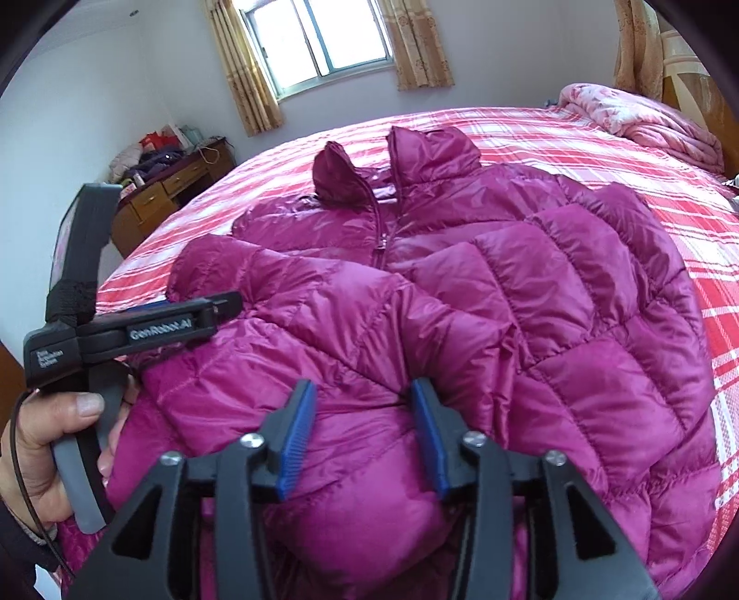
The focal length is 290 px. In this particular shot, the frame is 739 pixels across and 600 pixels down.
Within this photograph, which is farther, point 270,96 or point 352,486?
point 270,96

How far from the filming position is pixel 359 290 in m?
0.14

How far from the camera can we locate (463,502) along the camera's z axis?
0.07 metres

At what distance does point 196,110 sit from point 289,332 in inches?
109.79

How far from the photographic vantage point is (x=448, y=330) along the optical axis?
0.11 m

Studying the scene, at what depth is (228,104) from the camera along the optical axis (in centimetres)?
166.1

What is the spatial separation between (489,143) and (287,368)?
0.48 metres

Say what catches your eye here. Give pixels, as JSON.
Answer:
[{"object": "window", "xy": [319, 41]}, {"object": "bed", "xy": [720, 323]}]

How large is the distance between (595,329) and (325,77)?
7.428ft

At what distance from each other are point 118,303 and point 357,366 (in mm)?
497

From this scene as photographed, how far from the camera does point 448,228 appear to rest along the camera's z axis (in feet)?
0.59

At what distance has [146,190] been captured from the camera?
1303 mm

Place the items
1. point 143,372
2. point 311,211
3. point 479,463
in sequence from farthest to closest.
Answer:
point 311,211, point 143,372, point 479,463

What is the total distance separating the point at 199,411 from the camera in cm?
11.1

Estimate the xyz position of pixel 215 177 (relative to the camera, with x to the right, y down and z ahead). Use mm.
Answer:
(-1177, -1110, 1880)

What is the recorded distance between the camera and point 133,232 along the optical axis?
52.94 inches

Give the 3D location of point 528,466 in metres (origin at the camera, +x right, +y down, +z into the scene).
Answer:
(0.051, 0.046, 0.066)

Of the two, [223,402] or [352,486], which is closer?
[352,486]
